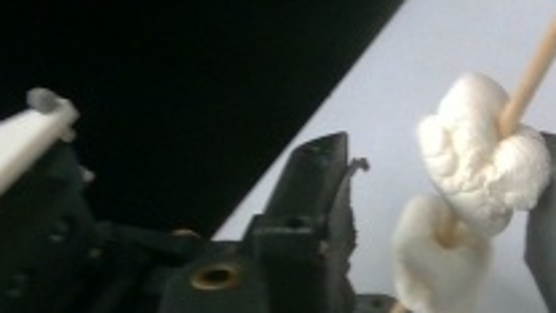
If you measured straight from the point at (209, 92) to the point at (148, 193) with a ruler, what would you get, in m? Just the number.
0.210
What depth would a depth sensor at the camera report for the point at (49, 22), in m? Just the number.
0.971
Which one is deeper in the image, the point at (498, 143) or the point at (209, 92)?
point at (209, 92)
